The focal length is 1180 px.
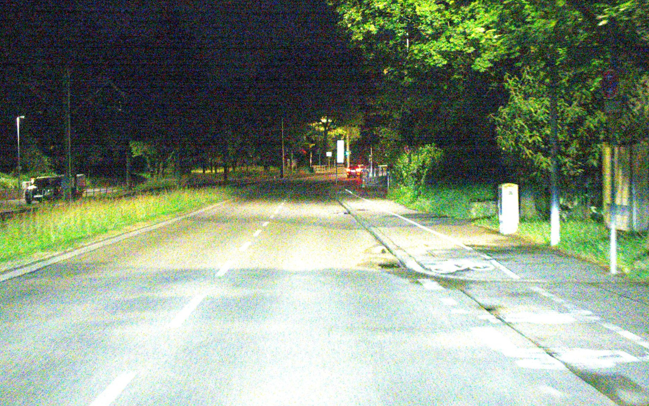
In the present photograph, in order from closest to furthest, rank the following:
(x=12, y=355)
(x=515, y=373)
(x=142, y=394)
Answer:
(x=142, y=394), (x=515, y=373), (x=12, y=355)

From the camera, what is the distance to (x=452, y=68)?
29.3 m

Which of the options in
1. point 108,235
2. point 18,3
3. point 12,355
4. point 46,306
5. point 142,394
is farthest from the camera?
point 18,3

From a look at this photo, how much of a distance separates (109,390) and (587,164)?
20.1m

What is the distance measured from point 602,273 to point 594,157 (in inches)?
439

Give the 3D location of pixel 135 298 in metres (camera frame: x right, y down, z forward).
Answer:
(-2.29, 1.15, 14.30)

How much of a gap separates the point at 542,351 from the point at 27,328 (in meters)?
5.01

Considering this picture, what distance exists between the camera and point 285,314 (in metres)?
12.9

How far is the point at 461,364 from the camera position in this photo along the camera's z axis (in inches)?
377

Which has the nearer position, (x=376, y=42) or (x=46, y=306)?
(x=46, y=306)

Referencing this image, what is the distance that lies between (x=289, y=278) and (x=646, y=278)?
16.6 ft

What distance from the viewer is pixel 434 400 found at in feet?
26.7

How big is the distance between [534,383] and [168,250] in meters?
14.4

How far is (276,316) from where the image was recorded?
12653 mm

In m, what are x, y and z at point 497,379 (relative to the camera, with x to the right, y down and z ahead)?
(1.31, 1.32, 8.91)

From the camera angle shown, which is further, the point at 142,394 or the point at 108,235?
the point at 108,235

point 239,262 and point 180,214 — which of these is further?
point 180,214

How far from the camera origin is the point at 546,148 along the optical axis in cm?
2683

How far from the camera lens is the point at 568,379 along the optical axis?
8.97 m

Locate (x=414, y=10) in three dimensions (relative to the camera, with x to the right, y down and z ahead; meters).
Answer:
(2.13, -4.53, 27.92)

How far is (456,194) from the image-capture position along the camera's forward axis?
4075 cm

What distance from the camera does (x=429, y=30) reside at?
28.2 metres

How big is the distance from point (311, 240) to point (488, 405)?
61.0 feet
